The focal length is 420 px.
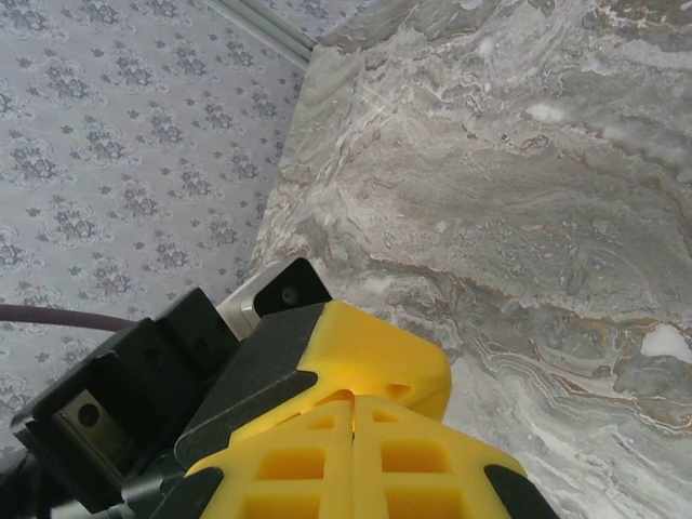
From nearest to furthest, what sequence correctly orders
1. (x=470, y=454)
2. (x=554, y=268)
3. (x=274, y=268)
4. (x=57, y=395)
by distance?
(x=470, y=454), (x=57, y=395), (x=274, y=268), (x=554, y=268)

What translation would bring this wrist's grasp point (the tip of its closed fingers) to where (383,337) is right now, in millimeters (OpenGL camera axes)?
(9, 14, -25)

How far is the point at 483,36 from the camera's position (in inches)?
15.17

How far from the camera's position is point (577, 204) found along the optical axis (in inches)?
10.54

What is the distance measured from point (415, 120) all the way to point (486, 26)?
103mm

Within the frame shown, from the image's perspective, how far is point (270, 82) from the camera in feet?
2.387

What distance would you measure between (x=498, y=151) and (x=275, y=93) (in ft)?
1.687

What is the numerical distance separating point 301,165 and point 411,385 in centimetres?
52.4

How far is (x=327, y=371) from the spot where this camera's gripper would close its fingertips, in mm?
14

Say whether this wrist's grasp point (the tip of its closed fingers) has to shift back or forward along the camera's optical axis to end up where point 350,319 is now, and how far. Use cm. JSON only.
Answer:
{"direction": "forward", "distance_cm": 3.0}

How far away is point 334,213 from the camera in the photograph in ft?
1.615

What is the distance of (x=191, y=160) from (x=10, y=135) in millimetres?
221

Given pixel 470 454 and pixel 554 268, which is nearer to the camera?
pixel 470 454

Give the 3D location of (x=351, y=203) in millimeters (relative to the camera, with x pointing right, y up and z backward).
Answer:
(5, 62, -470)

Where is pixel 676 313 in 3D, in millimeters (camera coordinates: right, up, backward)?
(166, -27, -211)

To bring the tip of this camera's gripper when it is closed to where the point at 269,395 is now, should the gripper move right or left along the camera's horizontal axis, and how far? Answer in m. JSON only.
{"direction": "left", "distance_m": 0.020}

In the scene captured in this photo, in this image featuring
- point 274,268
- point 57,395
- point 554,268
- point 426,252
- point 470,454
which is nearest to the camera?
point 470,454

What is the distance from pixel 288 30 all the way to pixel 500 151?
0.539m

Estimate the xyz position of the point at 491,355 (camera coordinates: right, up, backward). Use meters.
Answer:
(0.097, -0.064, -0.283)

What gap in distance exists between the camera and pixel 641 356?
0.712ft

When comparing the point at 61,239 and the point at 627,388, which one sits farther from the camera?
the point at 61,239

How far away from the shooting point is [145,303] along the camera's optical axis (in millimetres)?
609

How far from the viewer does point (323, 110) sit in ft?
1.956

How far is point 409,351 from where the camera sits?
4.56 inches

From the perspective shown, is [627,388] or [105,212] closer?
[627,388]

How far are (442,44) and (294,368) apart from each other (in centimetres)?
42.3

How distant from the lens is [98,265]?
1.885 ft
